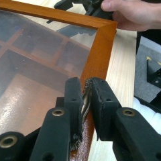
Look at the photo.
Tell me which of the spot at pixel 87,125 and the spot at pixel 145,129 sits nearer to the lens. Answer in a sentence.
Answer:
The spot at pixel 145,129 is closer to the camera.
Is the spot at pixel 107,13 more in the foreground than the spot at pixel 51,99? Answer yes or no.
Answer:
no
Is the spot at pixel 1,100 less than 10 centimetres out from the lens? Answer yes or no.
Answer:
no
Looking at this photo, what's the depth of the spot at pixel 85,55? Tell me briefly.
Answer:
Roughly 18.6 centimetres.
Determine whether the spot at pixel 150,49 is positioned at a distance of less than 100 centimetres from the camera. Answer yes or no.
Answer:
no
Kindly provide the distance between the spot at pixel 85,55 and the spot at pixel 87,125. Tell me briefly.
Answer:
Somewhere around 10.9 centimetres.
